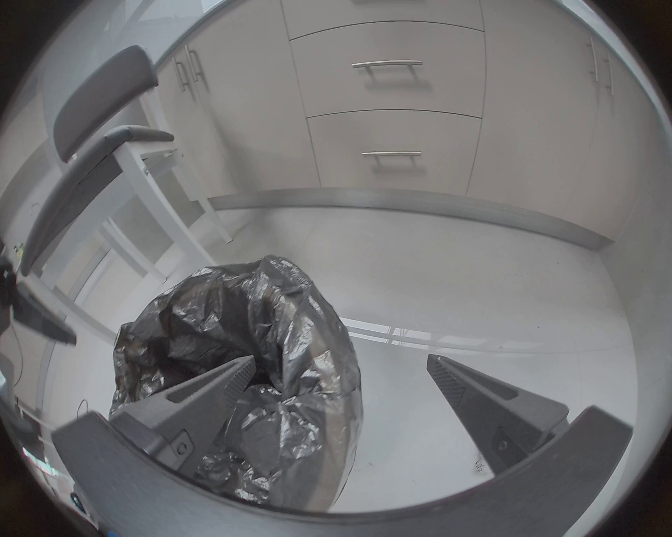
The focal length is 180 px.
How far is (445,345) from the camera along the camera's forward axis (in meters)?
0.311

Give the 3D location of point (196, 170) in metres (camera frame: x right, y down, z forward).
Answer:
(-0.637, -0.448, 0.635)

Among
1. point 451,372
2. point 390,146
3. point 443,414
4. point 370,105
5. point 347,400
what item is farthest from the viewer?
point 390,146

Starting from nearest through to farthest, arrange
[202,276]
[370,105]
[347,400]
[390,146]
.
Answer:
[347,400], [202,276], [370,105], [390,146]

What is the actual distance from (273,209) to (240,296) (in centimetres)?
70.6

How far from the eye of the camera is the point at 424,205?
0.565 metres

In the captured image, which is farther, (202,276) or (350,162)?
(350,162)

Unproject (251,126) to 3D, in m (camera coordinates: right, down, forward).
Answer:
(-0.266, -0.451, 0.449)

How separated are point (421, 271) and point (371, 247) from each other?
0.156 meters

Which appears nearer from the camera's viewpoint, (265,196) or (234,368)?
(234,368)

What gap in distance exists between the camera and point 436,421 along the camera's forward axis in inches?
8.94

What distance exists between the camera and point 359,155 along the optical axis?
460mm

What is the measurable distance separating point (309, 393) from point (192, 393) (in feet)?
0.210

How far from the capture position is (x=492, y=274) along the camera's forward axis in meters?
0.389

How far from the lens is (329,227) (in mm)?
606

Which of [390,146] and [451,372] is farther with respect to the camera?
[390,146]

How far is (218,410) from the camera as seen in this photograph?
52mm

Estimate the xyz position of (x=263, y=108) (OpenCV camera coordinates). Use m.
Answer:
(-0.211, -0.469, 0.399)

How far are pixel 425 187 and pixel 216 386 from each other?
1.932ft

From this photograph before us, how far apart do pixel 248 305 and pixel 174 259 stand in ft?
2.762

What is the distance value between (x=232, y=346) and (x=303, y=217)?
589mm

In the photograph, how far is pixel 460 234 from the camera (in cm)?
50.0

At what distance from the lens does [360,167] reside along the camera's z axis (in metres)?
0.489
